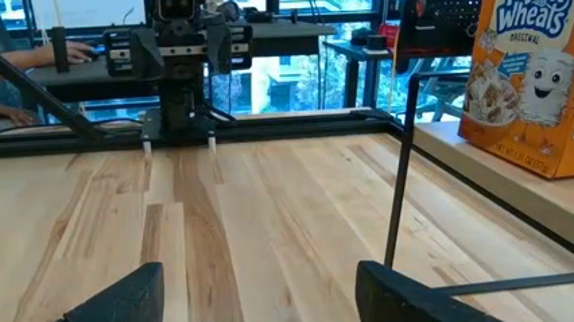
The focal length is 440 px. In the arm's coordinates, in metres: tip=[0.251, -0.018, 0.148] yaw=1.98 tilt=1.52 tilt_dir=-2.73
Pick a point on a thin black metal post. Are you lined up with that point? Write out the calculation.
Thin black metal post: at (418, 77)
Where the gripper would land, going straight down: below the picture
Gap right in the picture ~ 0.114 m
Gap up in the picture ~ 0.200 m
Picture right, in the arm's axes = (cos(yaw), sin(yaw)) = (cos(1.98), sin(1.98)) = (-0.398, 0.917)
Picture up, in the arm's axes = (-sin(yaw), cos(yaw)) = (-0.917, -0.398)
Move = gap right * picture right + gap up * picture up = 0.114 * (-0.398, 0.917) + 0.200 * (-0.917, -0.398) = (-0.229, 0.025) m
New position = tip + move = (0.251, -0.018) + (-0.229, 0.025) = (0.022, 0.007) m
Distance to move = sqrt((-0.229)**2 + 0.025**2) = 0.230 m
Lined up (within 0.02 m)? 0.230 >= 0.02, so no
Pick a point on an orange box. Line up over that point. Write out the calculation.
Orange box: at (555, 108)
Where the gripper would land, going straight down: below the picture
Gap right in the picture ~ 0.138 m
Gap up in the picture ~ 0.104 m
Picture right, in the arm's axes = (cos(yaw), sin(yaw)) = (cos(1.98), sin(1.98)) = (-0.398, 0.917)
Picture up, in the arm's axes = (-sin(yaw), cos(yaw)) = (-0.917, -0.398)
Move = gap right * picture right + gap up * picture up = 0.138 * (-0.398, 0.917) + 0.104 * (-0.917, -0.398) = (-0.150, 0.085) m
New position = tip + move = (0.251, -0.018) + (-0.150, 0.085) = (0.101, 0.067) m
Distance to move = sqrt((-0.150)**2 + 0.085**2) = 0.172 m
Lined up before moving (within 0.02 m)? 0.172 >= 0.02, so no
